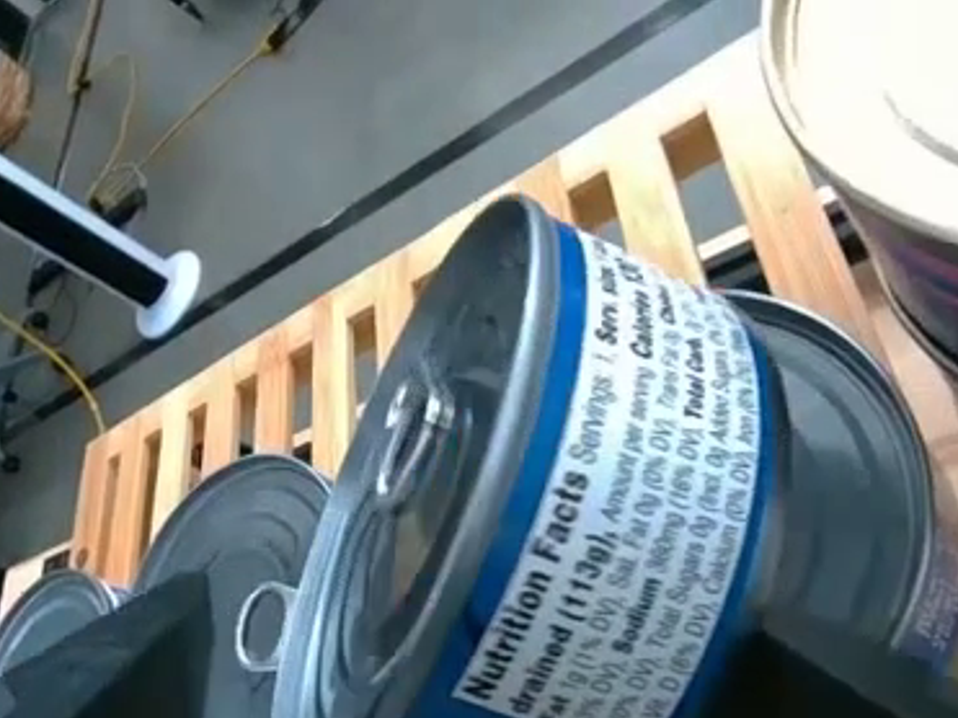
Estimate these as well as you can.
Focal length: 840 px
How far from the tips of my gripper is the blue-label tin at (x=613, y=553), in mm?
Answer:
32 millimeters
